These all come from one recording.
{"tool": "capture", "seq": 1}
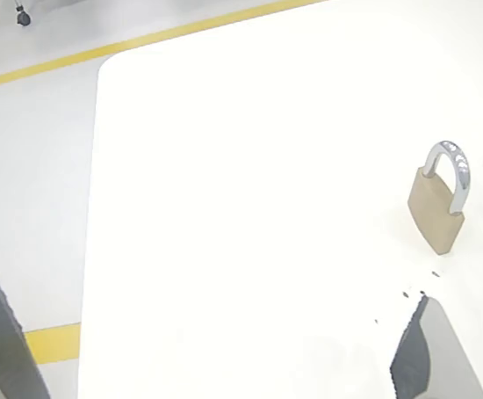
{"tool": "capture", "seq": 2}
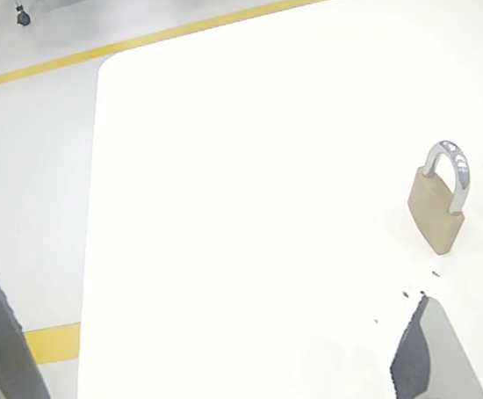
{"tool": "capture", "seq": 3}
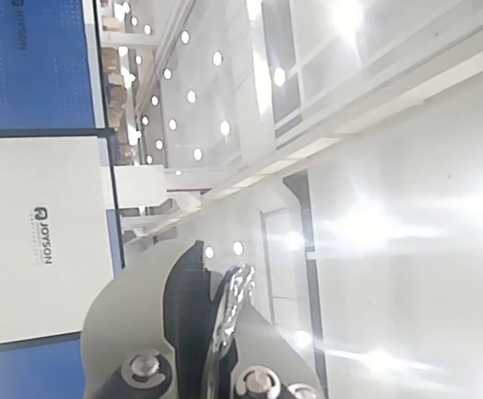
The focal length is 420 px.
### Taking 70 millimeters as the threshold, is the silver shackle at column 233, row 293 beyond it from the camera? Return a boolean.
true

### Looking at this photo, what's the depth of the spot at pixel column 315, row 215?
around 5322 millimeters

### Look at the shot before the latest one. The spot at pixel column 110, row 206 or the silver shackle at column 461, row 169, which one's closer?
the silver shackle at column 461, row 169

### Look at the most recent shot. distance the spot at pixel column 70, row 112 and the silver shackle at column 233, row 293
around 3276 millimeters

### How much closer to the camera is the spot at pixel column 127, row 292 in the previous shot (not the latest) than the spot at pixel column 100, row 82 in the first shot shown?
183 millimeters

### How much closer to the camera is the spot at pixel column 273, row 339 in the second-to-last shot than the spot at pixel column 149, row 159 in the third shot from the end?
124 millimeters

